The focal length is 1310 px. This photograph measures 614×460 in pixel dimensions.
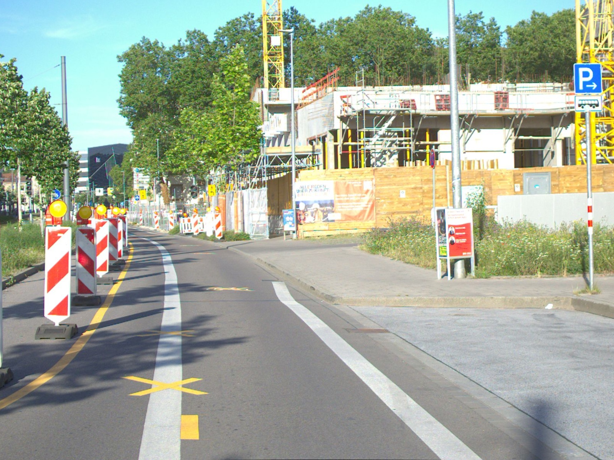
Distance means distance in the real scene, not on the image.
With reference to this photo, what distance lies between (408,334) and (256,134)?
45537mm

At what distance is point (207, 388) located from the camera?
1105cm

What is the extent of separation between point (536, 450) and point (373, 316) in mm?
9853

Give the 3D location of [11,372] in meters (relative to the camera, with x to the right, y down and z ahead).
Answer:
(-2.50, 1.19, 11.15)

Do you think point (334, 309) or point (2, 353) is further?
point (334, 309)

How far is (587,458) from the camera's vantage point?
7.96 metres

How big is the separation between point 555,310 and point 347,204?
36505mm

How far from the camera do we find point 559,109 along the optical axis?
72.8m

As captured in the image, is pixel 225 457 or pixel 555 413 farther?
pixel 555 413

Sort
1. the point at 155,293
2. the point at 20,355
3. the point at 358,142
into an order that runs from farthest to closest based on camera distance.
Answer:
the point at 358,142 > the point at 155,293 > the point at 20,355

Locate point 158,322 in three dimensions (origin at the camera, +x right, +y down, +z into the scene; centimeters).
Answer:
(-190, 119, 1690)

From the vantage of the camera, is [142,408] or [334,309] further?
[334,309]

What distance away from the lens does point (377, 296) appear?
20.0 metres

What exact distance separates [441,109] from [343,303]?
51181 millimetres

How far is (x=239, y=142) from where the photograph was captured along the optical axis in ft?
198

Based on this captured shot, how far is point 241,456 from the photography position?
801 centimetres

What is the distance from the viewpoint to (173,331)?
15716 mm

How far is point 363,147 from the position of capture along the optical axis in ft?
234

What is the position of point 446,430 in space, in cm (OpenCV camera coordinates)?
(95, 136, 898)

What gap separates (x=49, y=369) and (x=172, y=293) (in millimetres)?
10303

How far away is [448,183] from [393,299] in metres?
35.2

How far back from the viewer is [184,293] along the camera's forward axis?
22616mm

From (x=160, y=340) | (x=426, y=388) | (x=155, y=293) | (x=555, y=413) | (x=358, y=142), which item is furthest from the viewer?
(x=358, y=142)
